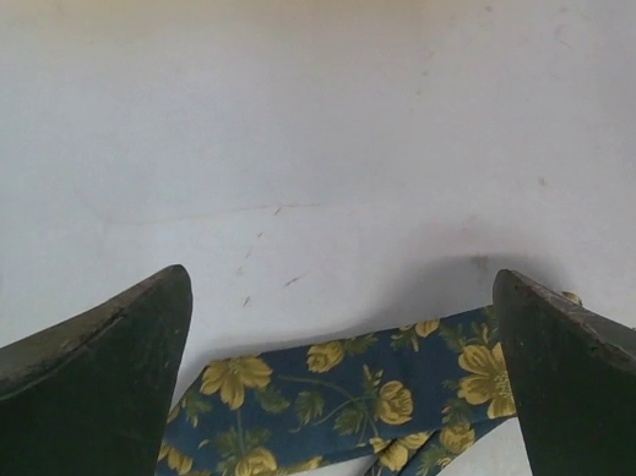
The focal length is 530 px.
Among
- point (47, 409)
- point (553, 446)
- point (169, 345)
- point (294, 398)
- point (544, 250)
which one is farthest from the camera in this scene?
point (544, 250)

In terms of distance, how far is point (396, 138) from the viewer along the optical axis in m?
0.361

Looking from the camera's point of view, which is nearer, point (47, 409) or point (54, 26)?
point (47, 409)

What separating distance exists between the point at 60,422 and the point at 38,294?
301 millimetres

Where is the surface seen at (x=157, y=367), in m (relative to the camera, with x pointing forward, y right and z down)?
(0.127, -0.038, 0.031)

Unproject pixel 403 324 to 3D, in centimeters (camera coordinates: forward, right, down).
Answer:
(33.7, 5.5, 5.5)

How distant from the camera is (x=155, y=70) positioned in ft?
1.243

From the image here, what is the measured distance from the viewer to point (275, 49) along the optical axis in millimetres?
378

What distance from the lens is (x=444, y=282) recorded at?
0.341 meters

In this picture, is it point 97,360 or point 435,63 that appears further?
point 435,63

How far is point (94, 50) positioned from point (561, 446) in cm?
39.3

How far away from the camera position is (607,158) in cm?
35.2

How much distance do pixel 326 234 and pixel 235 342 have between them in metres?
0.090

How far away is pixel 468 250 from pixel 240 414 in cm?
17.6

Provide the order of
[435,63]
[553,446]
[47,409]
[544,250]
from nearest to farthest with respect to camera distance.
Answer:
[47,409] < [553,446] < [544,250] < [435,63]

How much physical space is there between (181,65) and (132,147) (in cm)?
6.9

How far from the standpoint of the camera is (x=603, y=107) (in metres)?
0.359

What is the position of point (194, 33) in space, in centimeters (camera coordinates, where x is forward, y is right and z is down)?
(38.3, -9.0, -14.9)

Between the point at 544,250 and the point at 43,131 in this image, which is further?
the point at 43,131

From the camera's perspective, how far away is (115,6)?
0.391 meters

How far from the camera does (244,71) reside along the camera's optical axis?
37.6cm

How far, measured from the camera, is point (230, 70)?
37.7 centimetres

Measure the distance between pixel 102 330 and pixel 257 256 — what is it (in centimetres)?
25.0
